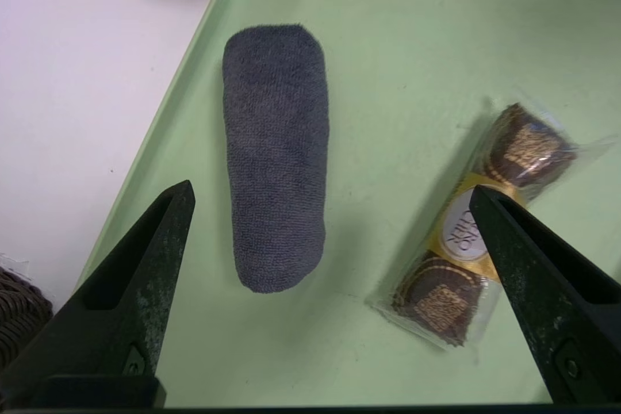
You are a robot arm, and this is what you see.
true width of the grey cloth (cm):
4.7
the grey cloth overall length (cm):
12.2
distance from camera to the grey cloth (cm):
16.5
